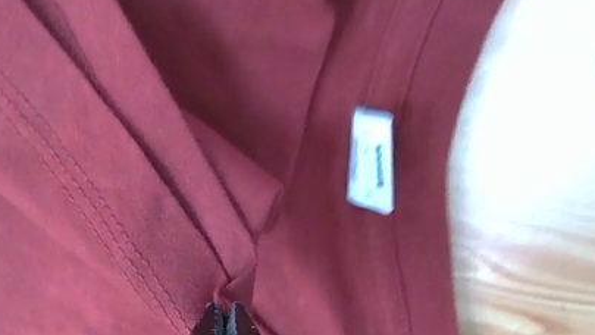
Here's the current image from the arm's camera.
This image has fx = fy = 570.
Next: overall length of the label. Round it. Write numbers in words.
Three centimetres.
Let me know the depth of the red cloth. Round it. Write numbers in words.
Sixteen centimetres.
How far away does the label sit from the point where this was shot? Round it. Write numbers in words.
Sixteen centimetres.
